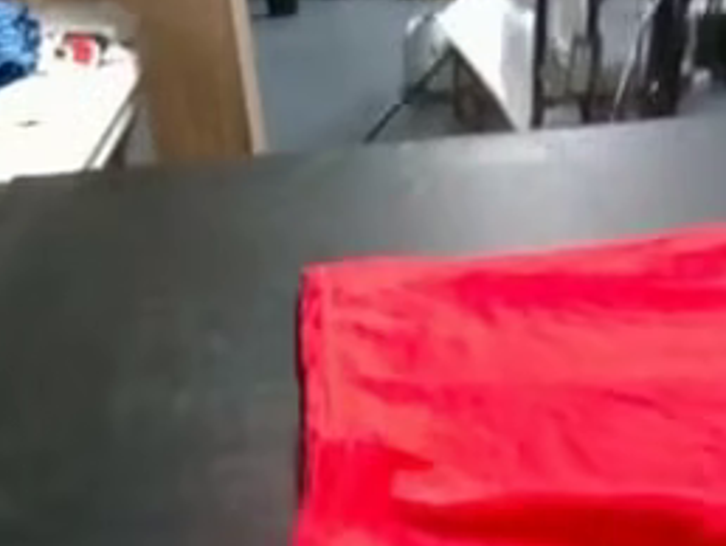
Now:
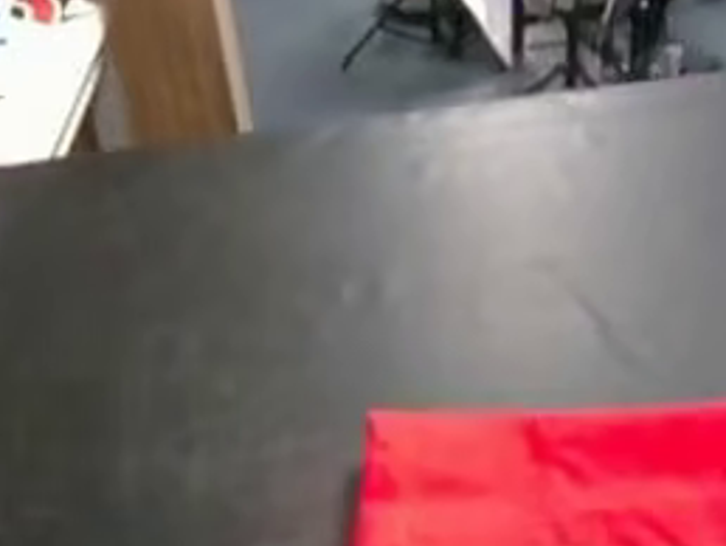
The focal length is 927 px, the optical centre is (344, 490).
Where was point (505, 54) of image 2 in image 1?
[520, 125]
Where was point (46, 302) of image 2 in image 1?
[64, 279]
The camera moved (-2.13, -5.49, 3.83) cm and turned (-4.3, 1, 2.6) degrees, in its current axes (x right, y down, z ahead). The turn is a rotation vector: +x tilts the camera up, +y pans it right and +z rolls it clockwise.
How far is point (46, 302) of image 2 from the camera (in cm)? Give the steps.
In image 1: (64, 279)
Lens distortion: small
Without the rotation = (64, 279) rotated by (4.3, -1, -2.6) degrees = (29, 217)
Parallax in y = 217 − 302 = -85 px
Pixels from centre = 217 − 490 = -273 px
Depth = (focal length × move down − pixels from centre × move ahead) / parallax = (927 × (-5.49) − (-273) × 3.83) / (-85) = (-5089.23 − (-1045.59)) / (-85) = -4043.64 / (-85) = 47.6 cm
